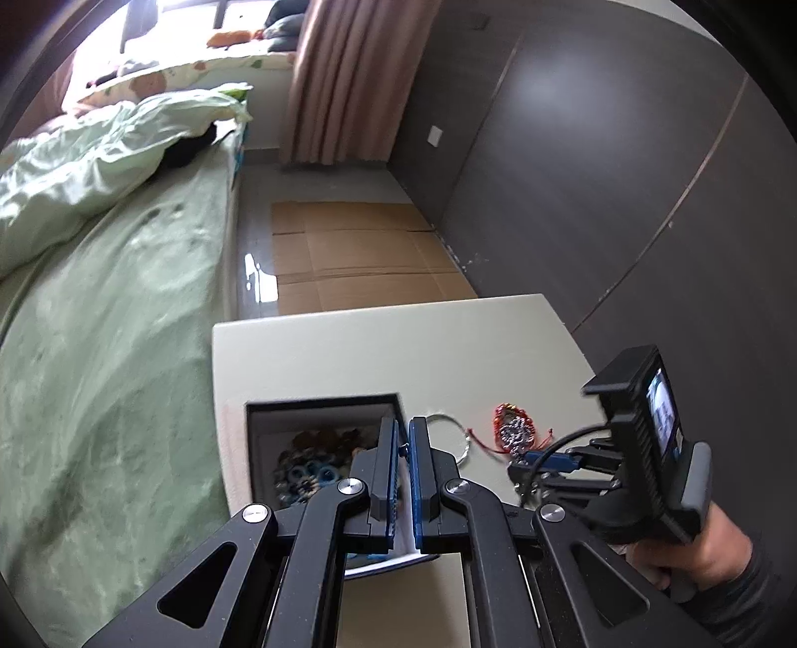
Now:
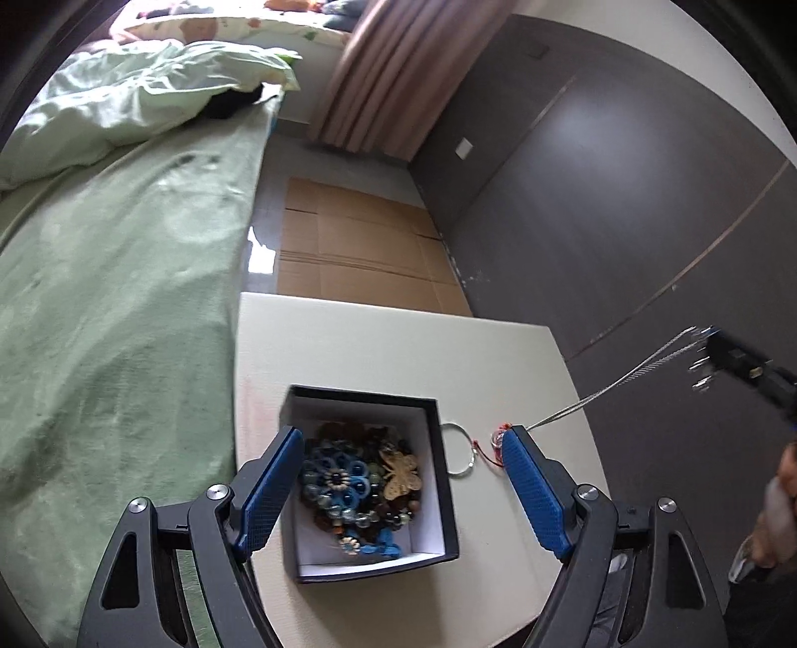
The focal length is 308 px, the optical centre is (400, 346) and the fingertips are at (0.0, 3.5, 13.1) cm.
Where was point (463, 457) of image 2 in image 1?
[456, 448]
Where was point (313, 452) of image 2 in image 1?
[283, 463]
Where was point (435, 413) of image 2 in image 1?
[398, 407]
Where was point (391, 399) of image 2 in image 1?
[353, 400]
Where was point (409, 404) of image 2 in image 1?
[374, 401]
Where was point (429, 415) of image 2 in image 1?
[395, 410]
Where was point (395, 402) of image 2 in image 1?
[358, 402]
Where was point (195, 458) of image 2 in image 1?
[187, 483]
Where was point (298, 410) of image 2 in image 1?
[259, 426]
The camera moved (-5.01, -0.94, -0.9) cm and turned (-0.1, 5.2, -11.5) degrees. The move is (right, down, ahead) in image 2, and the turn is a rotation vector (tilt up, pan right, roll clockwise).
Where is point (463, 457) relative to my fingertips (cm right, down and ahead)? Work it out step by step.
Match in image 1: (456, 448)
Lens distortion: small
Without the rotation = (456, 448) rotated by (0.1, -5.2, 11.5) degrees = (407, 453)
Shift in x = 407 - 463 = -56 px
Pixels from centre = 407 - 400 = 7 px
Depth = (focal length * move right - pixels from centre * move ahead) / shift = (308 * (-5.01) - 7 * (-0.9)) / (-56) = (-1543.08 - (-6.3)) / (-56) = -1536.78 / (-56) = 27.4 cm
Right of the camera: about 6.0 cm
Down from the camera: about 10.5 cm
From the fingertips = (right, down, depth) - fingertips = (6.0, 10.5, 27.4) - (0.0, 3.5, 13.1) = (6.0, 7.0, 14.3) cm
Between the fingers? no
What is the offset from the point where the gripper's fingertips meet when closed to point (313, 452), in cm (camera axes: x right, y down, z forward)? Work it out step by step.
Match in image 1: (283, 463)
Lens distortion: too large to triangulate
Depth by eye: about 18.3 cm
Right of the camera: about -5.5 cm
Down from the camera: about 6.8 cm
From the fingertips = (right, down, depth) - fingertips = (-5.5, 6.8, 18.3) - (0.0, 3.5, 13.1) = (-5.5, 3.3, 5.2) cm
Between the fingers? no
